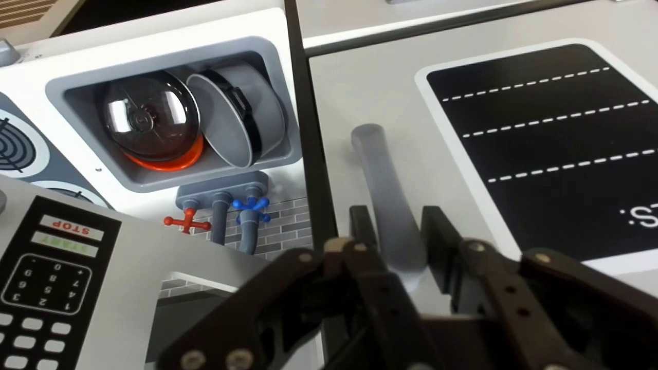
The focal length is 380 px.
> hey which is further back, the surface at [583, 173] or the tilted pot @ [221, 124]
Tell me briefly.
I'd go with the tilted pot @ [221, 124].
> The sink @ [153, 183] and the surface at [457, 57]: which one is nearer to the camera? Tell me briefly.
The surface at [457, 57], it seems.
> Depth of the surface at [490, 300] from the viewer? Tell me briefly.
9.4 centimetres from the camera.
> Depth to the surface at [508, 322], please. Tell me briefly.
It's roughly 8.5 centimetres from the lens.
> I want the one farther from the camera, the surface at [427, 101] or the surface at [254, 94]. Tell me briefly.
I'd go with the surface at [254, 94].
